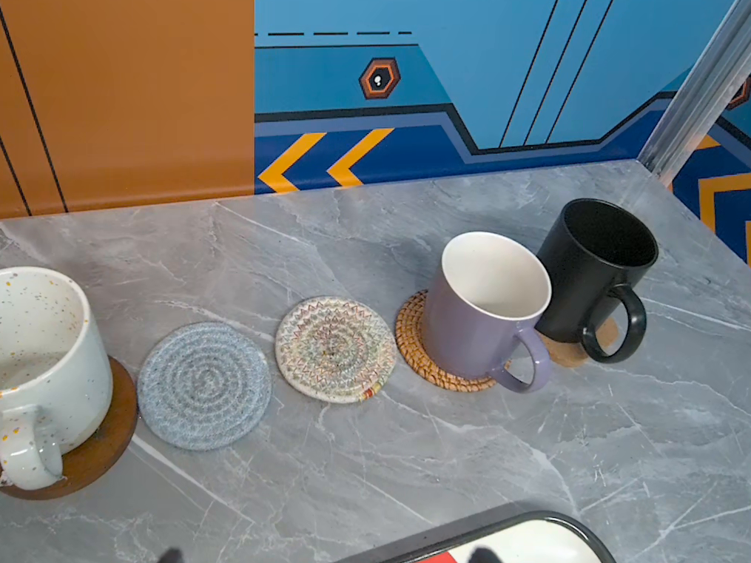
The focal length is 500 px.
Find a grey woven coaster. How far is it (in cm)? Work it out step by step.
Pixel: (206, 379)
Endpoints: (171, 443), (237, 332)
Span in the image = √((237 - 171)² + (443 - 332)²) = 129 px
Actual span ≈ 10.1 cm
Distance = focal length · actual span / span in the image = 500 · 10.1 / 129 = 39.1 cm
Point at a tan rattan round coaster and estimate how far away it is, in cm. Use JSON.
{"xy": [408, 319], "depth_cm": 46.4}
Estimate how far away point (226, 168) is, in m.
0.555
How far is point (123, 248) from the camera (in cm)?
48.5
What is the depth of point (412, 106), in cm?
56.9
